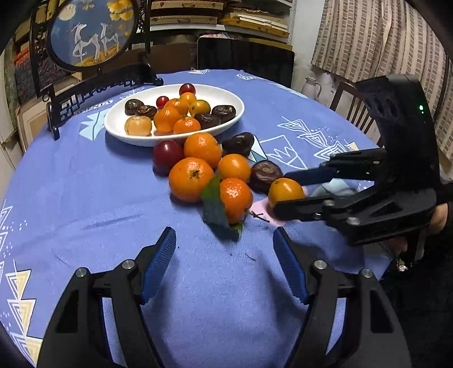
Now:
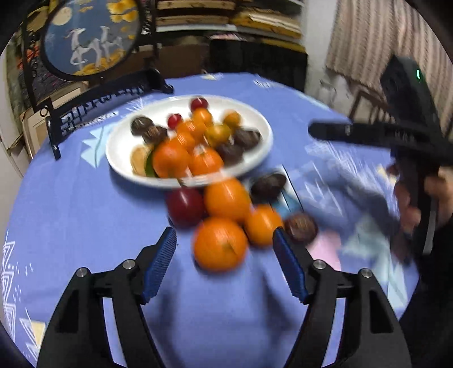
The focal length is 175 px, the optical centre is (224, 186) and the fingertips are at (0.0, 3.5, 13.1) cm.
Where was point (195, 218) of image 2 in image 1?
[174, 160]
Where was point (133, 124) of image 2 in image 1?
[127, 105]
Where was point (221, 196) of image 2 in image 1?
[196, 142]
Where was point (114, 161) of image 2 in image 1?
[111, 128]
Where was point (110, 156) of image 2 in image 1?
[108, 125]
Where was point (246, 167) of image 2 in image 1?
[219, 128]
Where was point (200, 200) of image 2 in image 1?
[180, 150]
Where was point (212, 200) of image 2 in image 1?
[189, 146]
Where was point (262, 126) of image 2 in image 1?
[236, 104]
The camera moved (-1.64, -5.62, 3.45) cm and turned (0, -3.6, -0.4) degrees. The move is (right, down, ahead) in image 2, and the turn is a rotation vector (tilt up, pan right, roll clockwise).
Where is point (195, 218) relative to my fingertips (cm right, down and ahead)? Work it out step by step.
In image 1: (174, 160)
Lens distortion: small
Without the rotation = (174, 160) rotated by (0, 3.6, 0.4) degrees = (186, 160)
Disparity in y = 160 - 218 = -58 px
Pixels from centre = 160 - 186 = -26 px
Depth = (focal length · move down - pixels from centre · move ahead) / disparity = (175 · (-5.62) - (-26) · 3.45) / (-58) = (-983.5 - (-89.7)) / (-58) = -893.8 / (-58) = 15.4 cm
Right of the camera = (x - centre x) · depth / focal length = (195 - 224) · 15.4 / 175 = -2.6 cm
Down from the camera = (y - centre y) · depth / focal length = (218 - 186) · 15.4 / 175 = 2.8 cm
Offset = (right, down, depth) - fingertips = (-2.6, 2.8, 15.4) - (0.0, 3.5, 13.1) = (-2.6, -0.7, 2.3) cm
Between the fingers? no
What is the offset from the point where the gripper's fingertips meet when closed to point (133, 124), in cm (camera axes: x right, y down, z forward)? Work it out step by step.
In image 1: (127, 105)
Lens distortion: too large to triangulate
Estimated depth ≈ 26.0 cm
Right of the camera ≈ -15.7 cm
Down from the camera ≈ -10.7 cm
Offset = (right, down, depth) - fingertips = (-15.7, -10.7, 26.0) - (0.0, 3.5, 13.1) = (-15.7, -14.2, 12.9) cm
Between the fingers? no
